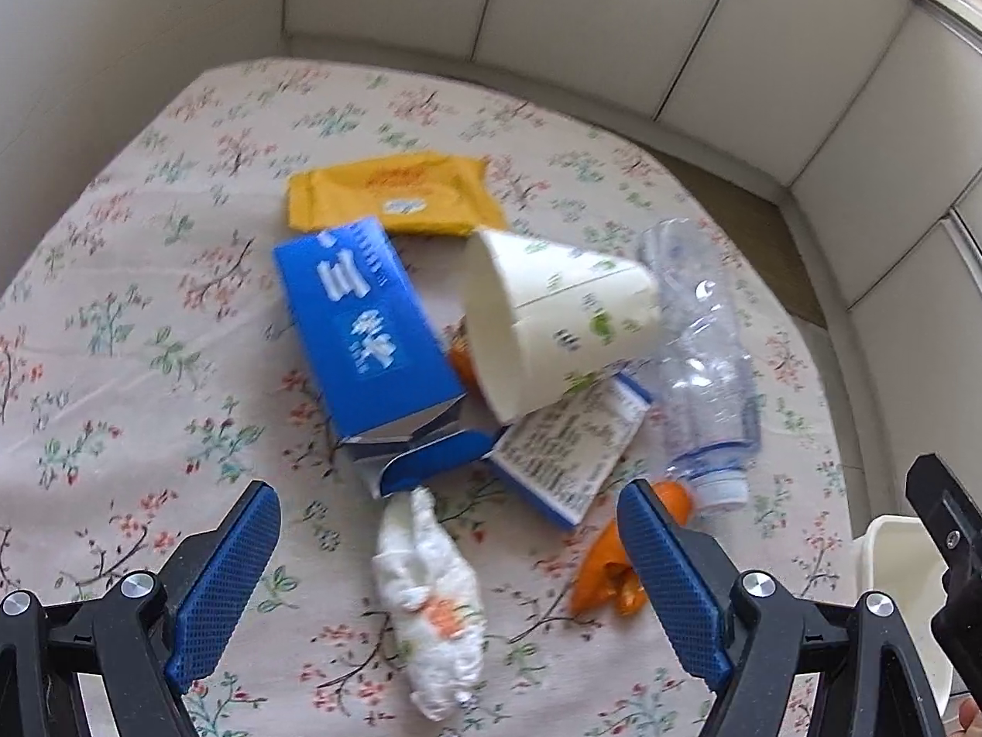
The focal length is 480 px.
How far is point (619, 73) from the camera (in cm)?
77.5
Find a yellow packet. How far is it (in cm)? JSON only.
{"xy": [414, 193], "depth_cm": 28.0}
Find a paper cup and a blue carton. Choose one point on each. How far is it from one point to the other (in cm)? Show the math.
Paper cup: at (552, 315), depth ≈ 19.0 cm
Blue carton: at (393, 396), depth ≈ 19.2 cm
Gap across the image ≈ 7.2 cm
Depth gap = 19.2 - 19.0 = 0.2 cm
Total distance = sqrt(gap across the image^2 + depth gap^2) = sqrt(7.2^2 + 0.2^2) = 7.2 cm
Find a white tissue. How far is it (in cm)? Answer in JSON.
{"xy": [427, 585], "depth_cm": 16.9}
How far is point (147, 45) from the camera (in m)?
0.406
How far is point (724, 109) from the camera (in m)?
0.779
